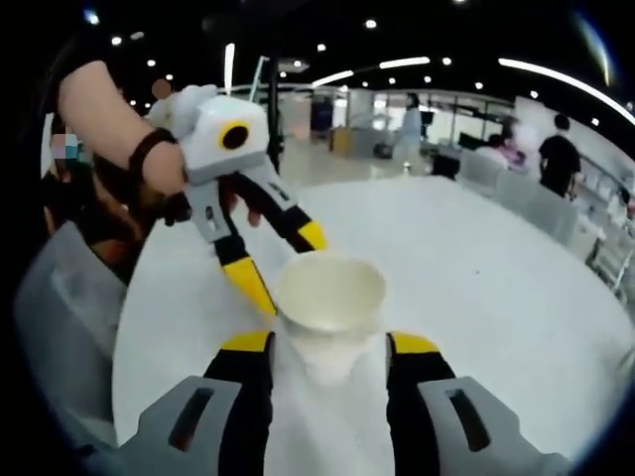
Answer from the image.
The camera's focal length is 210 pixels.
Input: Which is nearer in depth, point (449, 101) or point (257, 251)?
Output: point (257, 251)
Input: Tell me how far into the scene point (347, 122) sits, measured from the camera. In inches, please. Digits only.
Output: 196.9
Input: What is the distance between point (347, 122) and point (383, 205), measured point to point (inches)? Digits only.
Output: 215.6
Input: Out of point (195, 354) and point (383, 205), which is closer in?
Output: point (195, 354)
